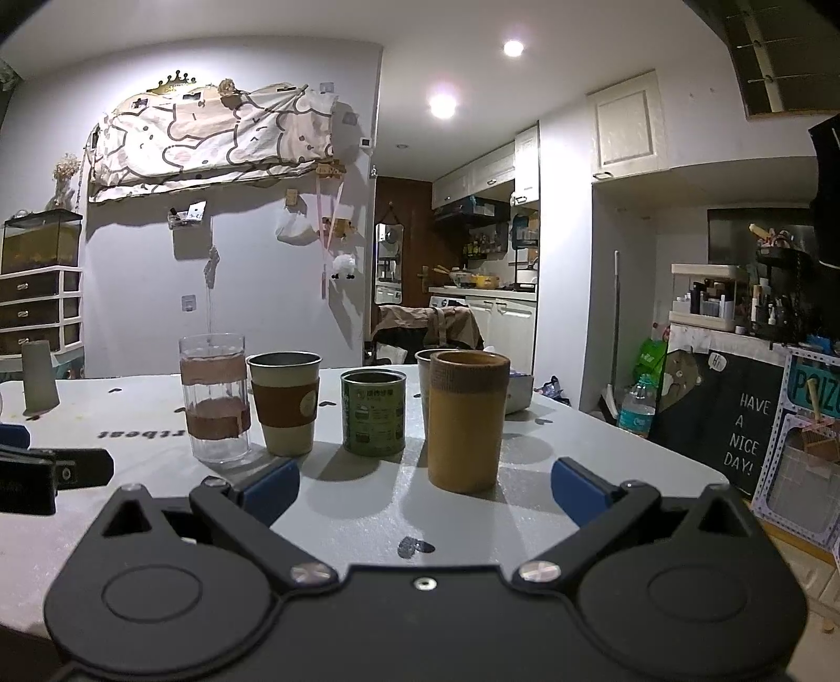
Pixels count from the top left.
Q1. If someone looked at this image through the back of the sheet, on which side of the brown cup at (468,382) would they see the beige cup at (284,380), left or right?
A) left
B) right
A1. B) right

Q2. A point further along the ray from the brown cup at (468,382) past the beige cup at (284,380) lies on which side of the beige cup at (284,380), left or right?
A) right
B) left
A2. B) left

